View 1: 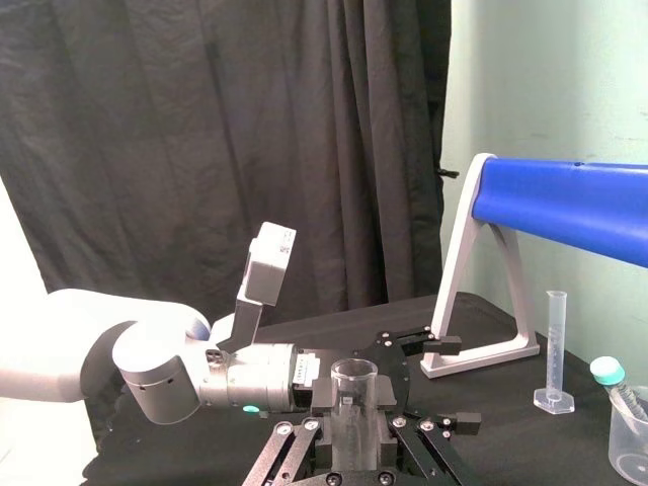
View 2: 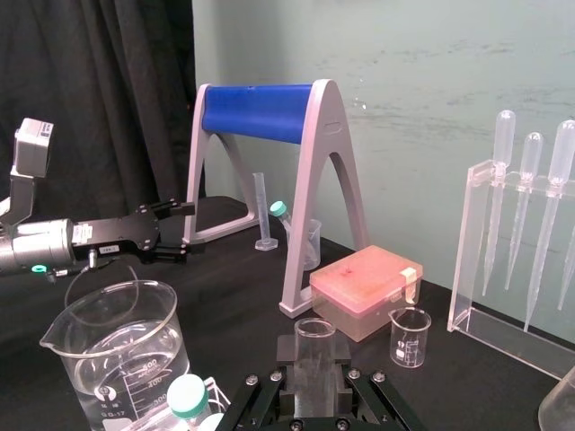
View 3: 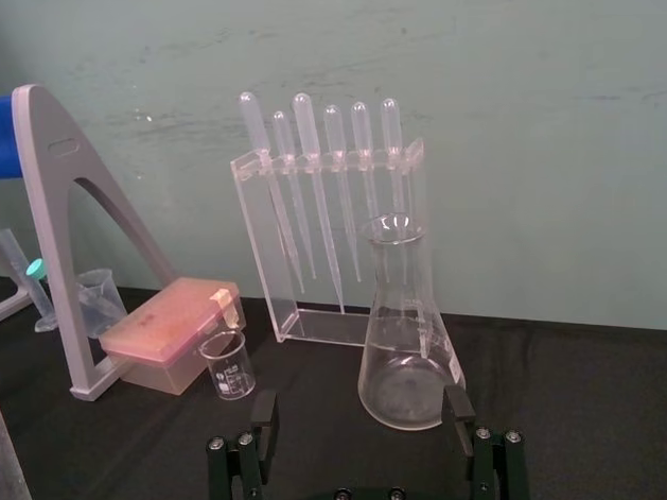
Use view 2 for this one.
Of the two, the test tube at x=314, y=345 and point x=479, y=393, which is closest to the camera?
the test tube at x=314, y=345
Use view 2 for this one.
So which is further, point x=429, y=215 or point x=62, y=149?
point x=62, y=149
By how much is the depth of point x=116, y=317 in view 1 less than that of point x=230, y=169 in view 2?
100.8 cm
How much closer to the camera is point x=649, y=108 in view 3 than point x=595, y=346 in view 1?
34.2 cm
